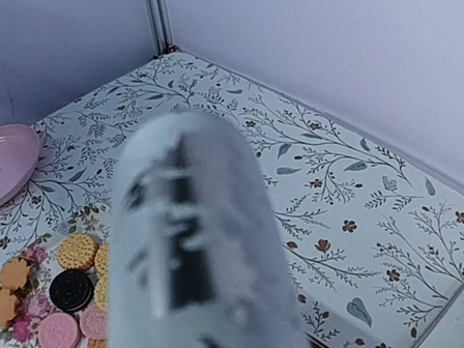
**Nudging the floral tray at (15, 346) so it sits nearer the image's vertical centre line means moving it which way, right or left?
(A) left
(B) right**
B

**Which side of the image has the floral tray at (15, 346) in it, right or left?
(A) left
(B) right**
A

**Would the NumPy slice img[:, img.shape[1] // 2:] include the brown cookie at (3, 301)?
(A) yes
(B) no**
B

